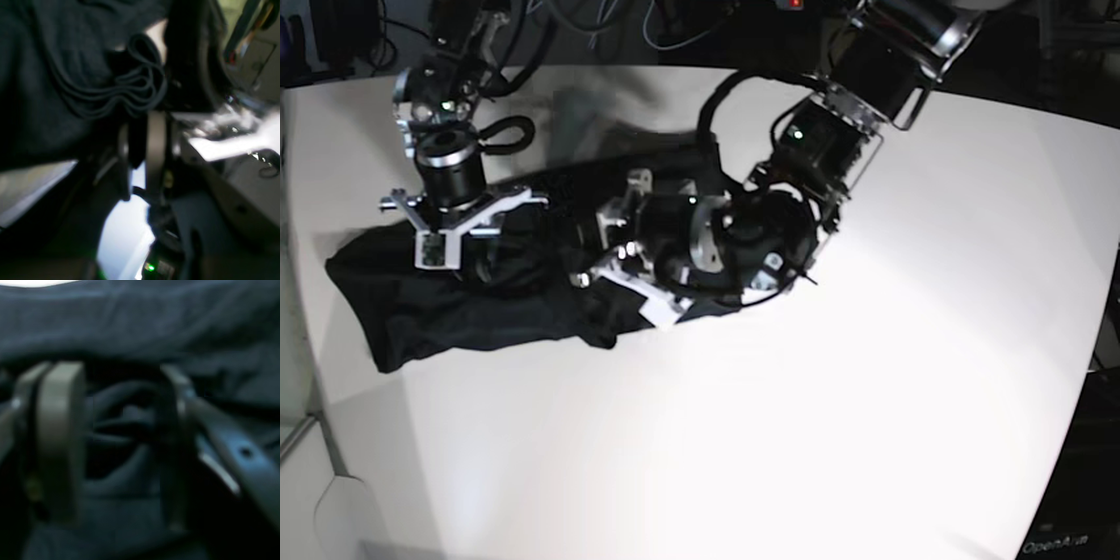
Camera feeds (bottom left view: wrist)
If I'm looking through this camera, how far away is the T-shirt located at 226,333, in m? I'd say 0.218 meters.
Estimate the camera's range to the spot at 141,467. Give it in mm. The depth is 194 millimeters.
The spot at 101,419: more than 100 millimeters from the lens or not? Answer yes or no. Yes
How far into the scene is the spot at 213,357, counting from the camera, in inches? Looks like 8.5 inches.
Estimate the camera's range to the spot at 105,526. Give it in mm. 185 millimeters or so.
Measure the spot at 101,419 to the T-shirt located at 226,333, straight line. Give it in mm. Approximately 85 millimeters.
